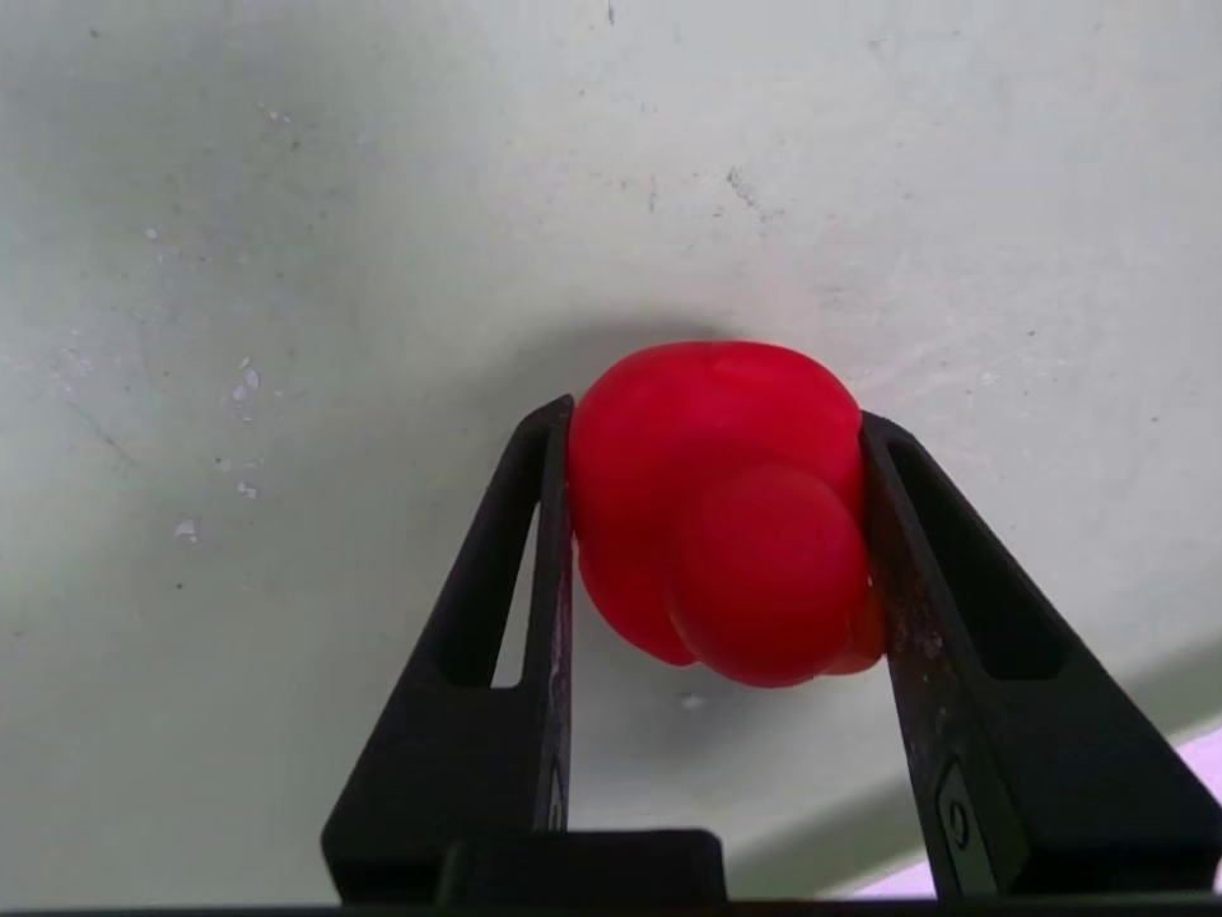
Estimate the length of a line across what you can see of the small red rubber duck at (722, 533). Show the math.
Actual span ≈ 5.2 cm
Endpoints: (704, 342), (737, 680)
Span in pixels = √((737 − 704)² + (680 − 342)²) = 340 px
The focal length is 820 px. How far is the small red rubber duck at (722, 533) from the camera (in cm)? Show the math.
Distance from the camera = focal length × actual span ÷ span in pixels = 820 × 5.2 ÷ 340 = 12.5 cm
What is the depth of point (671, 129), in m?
0.13
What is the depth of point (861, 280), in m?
0.13
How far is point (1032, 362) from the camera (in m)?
0.14
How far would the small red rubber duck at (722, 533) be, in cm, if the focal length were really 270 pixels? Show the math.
Distance from the camera = focal length × actual span ÷ span in pixels = 270 × 5.2 ÷ 340 = 4.1 cm
